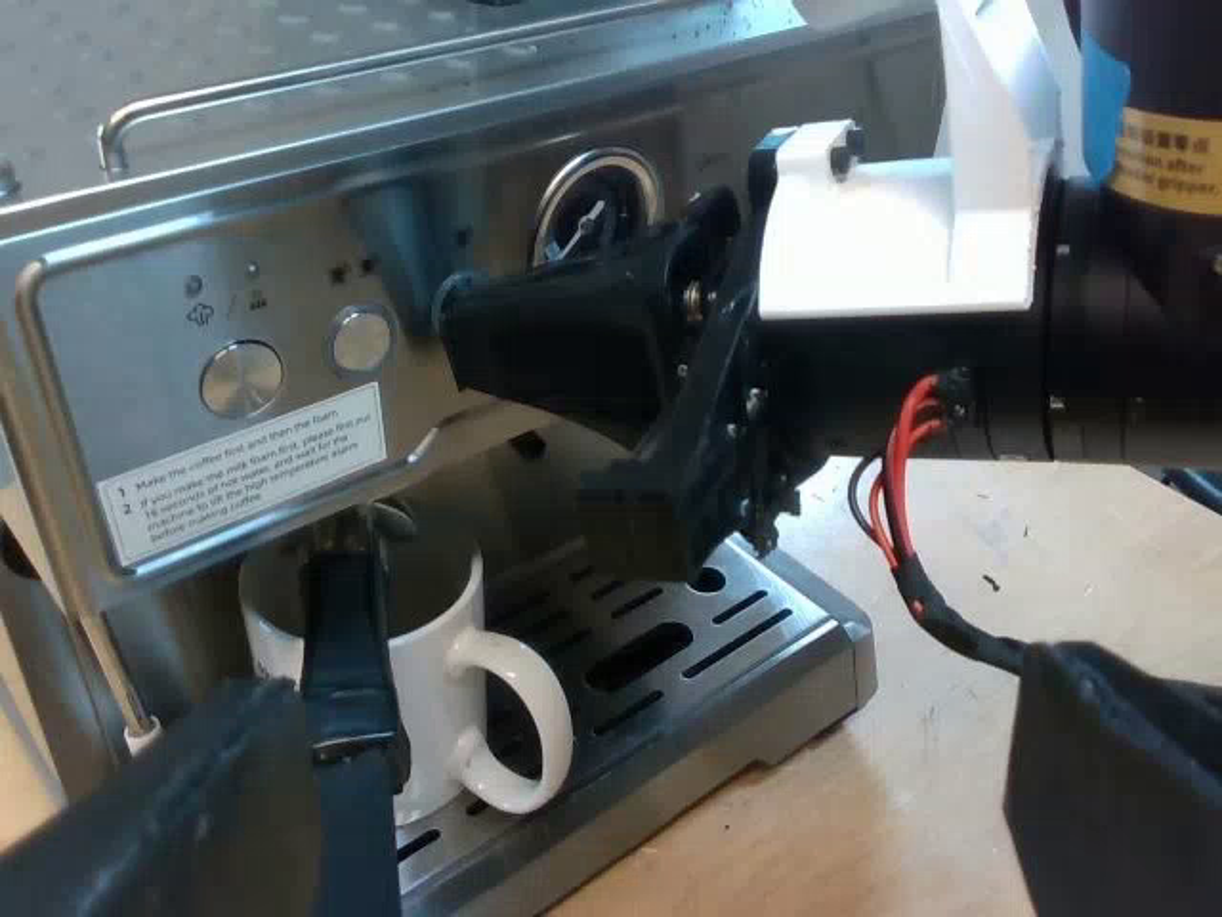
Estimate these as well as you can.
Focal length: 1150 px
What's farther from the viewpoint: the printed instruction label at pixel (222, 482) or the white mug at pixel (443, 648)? the white mug
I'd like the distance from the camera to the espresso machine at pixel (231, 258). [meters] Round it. roughly 0.25 meters
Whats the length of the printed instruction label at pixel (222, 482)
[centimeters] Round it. roughly 7 centimeters
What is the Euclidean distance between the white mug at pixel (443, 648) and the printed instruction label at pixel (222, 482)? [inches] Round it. roughly 5 inches
